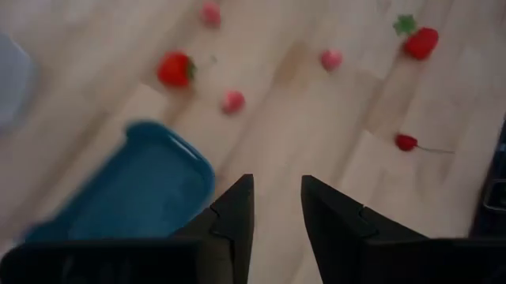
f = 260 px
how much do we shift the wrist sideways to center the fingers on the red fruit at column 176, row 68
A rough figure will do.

left: 10 centimetres

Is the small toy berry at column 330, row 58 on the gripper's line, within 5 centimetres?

no

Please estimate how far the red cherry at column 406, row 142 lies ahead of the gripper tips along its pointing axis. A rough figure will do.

around 22 centimetres

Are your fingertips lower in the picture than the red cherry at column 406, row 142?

yes

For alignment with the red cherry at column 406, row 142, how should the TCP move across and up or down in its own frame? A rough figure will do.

right: 19 centimetres and down: 6 centimetres

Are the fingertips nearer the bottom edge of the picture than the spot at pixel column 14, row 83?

yes

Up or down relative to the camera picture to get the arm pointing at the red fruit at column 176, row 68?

up

